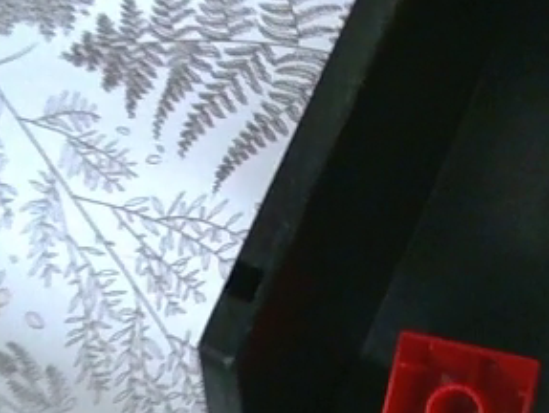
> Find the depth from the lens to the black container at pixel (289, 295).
~16 cm
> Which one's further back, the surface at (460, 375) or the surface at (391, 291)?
The surface at (391, 291)
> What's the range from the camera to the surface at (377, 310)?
~21 cm
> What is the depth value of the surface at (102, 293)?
~25 cm
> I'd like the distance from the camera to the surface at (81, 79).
~28 cm
